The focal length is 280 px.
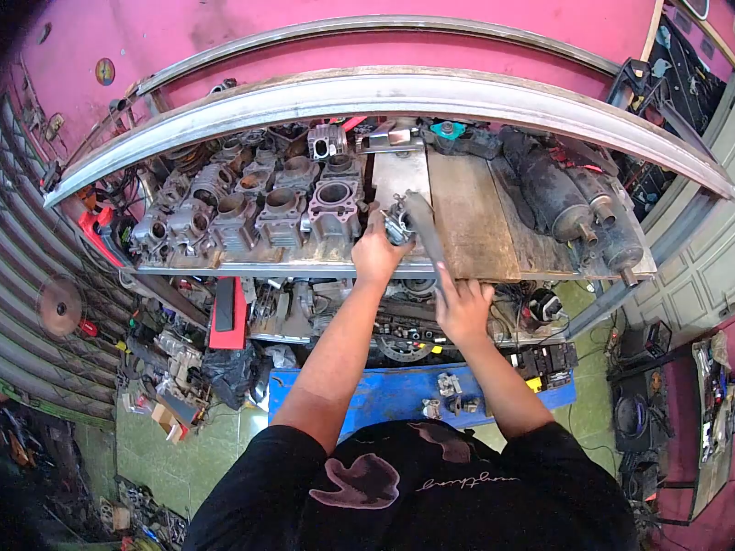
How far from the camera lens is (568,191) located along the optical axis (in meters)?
0.458

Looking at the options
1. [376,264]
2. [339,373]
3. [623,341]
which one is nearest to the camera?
[339,373]

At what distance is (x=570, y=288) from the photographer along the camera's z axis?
4.892ft

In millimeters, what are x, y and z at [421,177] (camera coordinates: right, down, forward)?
(138, -258, 700)

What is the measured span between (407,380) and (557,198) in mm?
785

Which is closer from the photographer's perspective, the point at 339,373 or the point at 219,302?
the point at 339,373

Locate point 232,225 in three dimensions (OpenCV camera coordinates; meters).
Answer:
(-0.298, -0.110, 0.567)

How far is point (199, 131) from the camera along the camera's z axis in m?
0.269

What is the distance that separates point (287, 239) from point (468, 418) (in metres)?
0.837

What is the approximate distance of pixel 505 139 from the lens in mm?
645

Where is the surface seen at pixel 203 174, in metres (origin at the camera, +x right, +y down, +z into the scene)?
(-0.439, -0.265, 0.628)

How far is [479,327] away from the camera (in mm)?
468

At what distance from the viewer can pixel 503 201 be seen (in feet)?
2.085

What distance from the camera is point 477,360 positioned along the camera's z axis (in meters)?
0.457

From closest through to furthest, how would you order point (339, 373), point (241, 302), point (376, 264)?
1. point (339, 373)
2. point (376, 264)
3. point (241, 302)

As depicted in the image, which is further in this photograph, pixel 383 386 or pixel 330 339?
pixel 383 386

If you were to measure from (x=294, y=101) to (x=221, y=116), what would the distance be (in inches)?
3.72

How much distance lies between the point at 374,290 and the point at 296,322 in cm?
72.3

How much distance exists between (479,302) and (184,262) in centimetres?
69.7

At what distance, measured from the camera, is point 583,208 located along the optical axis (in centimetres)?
43.8

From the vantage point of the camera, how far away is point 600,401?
1.115 m

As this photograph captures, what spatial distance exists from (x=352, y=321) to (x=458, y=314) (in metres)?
0.184
